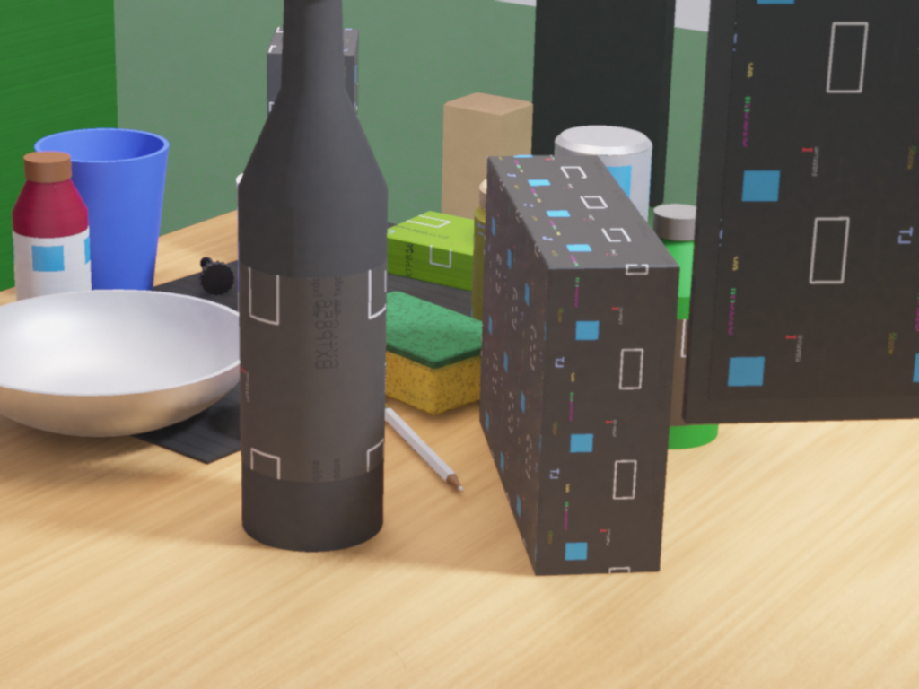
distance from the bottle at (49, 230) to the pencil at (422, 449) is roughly 0.3 m
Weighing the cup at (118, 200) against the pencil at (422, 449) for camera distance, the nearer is the pencil.
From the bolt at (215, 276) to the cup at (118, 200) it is 0.1 m.
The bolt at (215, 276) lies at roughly 1.4 m from the camera.
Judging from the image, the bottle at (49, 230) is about 0.1 m long.
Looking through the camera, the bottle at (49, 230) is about 1.3 m away.
